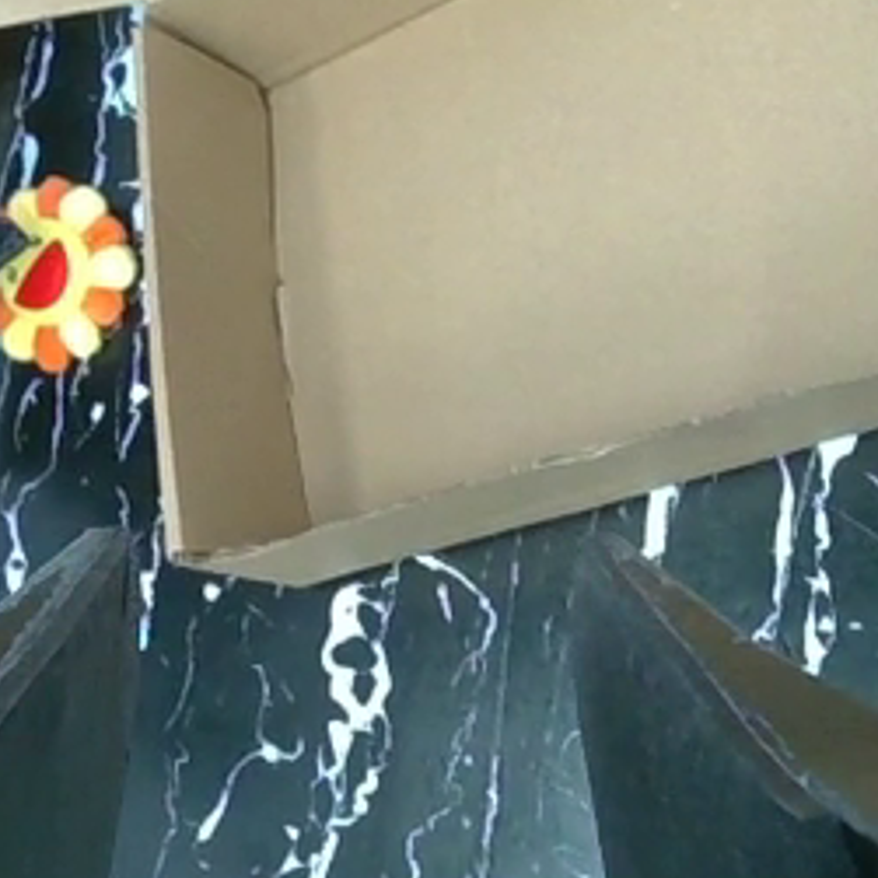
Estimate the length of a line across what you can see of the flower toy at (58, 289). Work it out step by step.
True size ≈ 6.9 cm
Edge pixels: (37, 365), (87, 186)
Size in the image = sqrt((87 - 37)^2 + (365 - 186)^2) = 186 px
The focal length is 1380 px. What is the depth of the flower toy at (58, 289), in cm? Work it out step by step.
Distance from the camera = focal length * true size / size in the image = 1380 * 6.9 / 186 = 51.2 cm
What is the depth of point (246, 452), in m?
0.422
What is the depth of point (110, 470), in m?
0.497
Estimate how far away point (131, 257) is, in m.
0.508
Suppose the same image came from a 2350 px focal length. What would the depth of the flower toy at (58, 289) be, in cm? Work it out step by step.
Distance from the camera = focal length * true size / size in the image = 2350 * 6.9 / 186 = 87.2 cm
